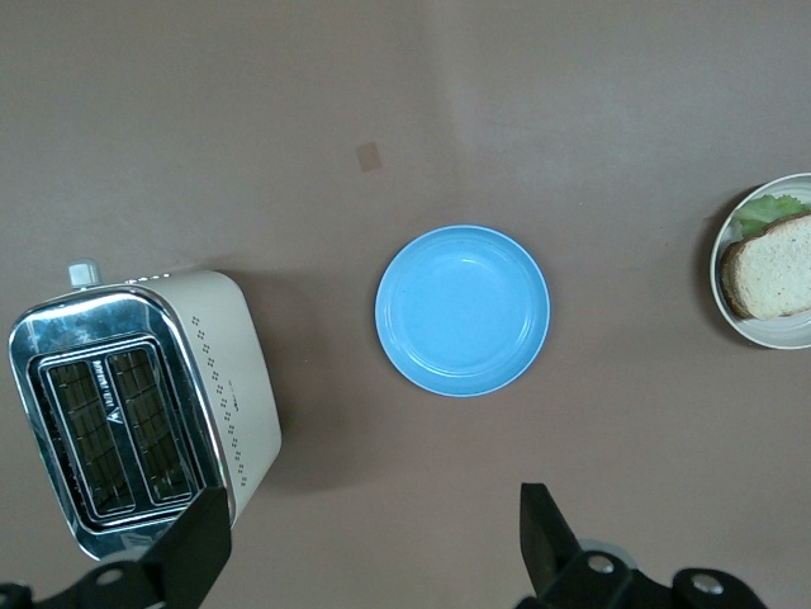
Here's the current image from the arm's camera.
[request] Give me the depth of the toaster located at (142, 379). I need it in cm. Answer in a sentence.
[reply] In this image, the depth of the toaster located at (142, 379) is roughly 43.5 cm.
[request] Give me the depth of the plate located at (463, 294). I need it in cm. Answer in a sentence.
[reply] In this image, the depth of the plate located at (463, 294) is roughly 57.0 cm.
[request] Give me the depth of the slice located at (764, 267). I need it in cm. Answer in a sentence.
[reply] In this image, the depth of the slice located at (764, 267) is roughly 55.4 cm.
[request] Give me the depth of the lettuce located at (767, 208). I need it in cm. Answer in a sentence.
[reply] In this image, the depth of the lettuce located at (767, 208) is roughly 55.3 cm.
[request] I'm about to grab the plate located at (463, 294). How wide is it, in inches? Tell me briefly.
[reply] The plate located at (463, 294) is roughly 7.8 in across.
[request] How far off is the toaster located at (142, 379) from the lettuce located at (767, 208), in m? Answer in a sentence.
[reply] A straight line from the lettuce located at (767, 208) to the toaster located at (142, 379) would be 0.679 m long.
